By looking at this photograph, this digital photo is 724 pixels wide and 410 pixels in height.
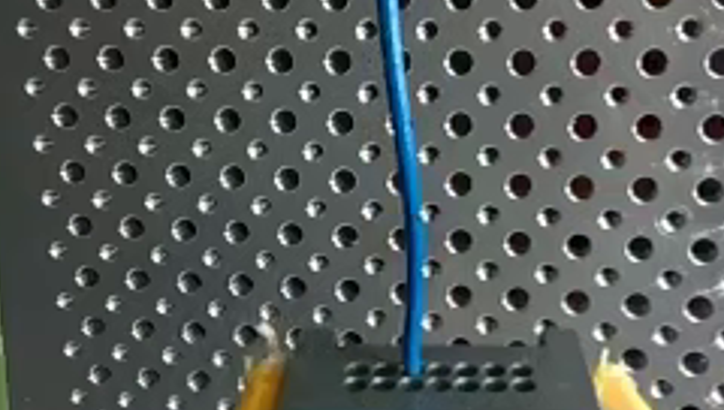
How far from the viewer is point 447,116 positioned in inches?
11.74

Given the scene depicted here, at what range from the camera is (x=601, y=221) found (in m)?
0.296

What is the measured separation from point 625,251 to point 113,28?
18.8cm

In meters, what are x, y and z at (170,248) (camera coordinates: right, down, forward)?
(-0.069, 0.016, 0.335)

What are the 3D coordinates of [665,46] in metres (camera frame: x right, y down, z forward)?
(0.093, -0.048, 0.276)

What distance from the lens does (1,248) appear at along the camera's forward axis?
35.2 centimetres

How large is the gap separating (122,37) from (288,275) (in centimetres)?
9.8

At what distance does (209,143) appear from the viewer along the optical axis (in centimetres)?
32.2

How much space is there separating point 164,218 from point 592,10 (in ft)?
0.540

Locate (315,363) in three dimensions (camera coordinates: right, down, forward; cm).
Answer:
(-0.6, 2.2, 12.3)

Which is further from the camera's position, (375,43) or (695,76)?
(375,43)

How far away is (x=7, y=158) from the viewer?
342 mm

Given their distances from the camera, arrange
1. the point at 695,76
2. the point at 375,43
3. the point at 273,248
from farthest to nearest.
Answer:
the point at 273,248, the point at 375,43, the point at 695,76

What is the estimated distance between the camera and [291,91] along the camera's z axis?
30.9cm

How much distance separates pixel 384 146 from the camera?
30.5 cm

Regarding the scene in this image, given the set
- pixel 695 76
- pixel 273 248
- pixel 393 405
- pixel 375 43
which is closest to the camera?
pixel 393 405

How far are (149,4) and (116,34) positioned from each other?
0.053 ft

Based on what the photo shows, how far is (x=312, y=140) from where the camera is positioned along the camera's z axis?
311mm

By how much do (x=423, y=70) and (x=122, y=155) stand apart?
113 millimetres

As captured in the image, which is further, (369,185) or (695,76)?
(369,185)

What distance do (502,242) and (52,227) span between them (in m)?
0.166

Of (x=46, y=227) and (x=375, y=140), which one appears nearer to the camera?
(x=375, y=140)

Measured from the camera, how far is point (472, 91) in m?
0.294
